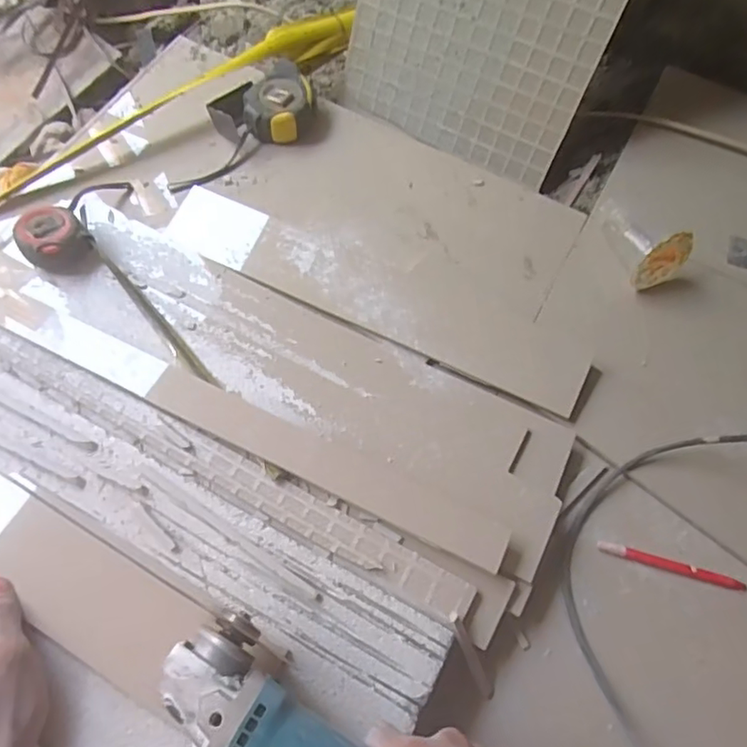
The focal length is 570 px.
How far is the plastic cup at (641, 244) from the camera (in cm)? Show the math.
Opposite edges: (598, 210), (693, 247)
Physical size ≈ 11.4 cm
Apparent size = sqrt((693 - 598)^2 + (247 - 210)^2) = 102 px
Depth = focal length * physical size / apparent size = 570 * 11.4 / 102 = 63.7 cm
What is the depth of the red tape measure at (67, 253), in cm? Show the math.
Opposite edges: (15, 243), (219, 382)
Physical size ≈ 23.5 cm
Apparent size = sqrt((219 - 15)^2 + (382 - 243)^2) = 247 px
Depth = focal length * physical size / apparent size = 570 * 23.5 / 247 = 54.2 cm
